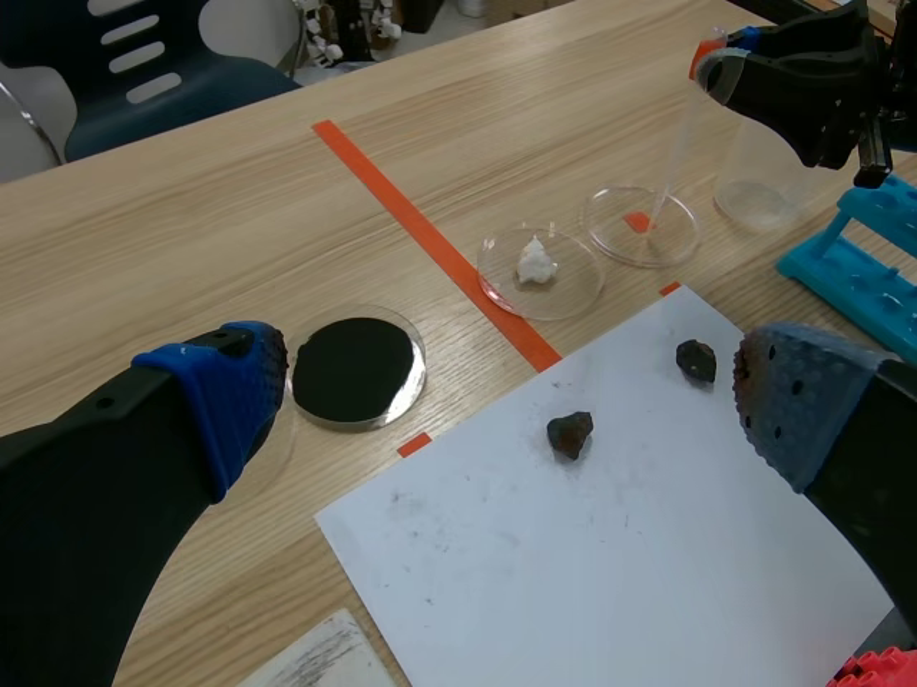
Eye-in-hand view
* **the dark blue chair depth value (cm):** 87
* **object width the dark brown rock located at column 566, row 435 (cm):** 2
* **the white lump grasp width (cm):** 3
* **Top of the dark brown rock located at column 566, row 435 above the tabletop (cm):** 2
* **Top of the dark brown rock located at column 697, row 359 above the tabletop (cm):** 2
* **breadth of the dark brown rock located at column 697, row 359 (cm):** 2
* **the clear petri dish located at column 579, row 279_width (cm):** 9
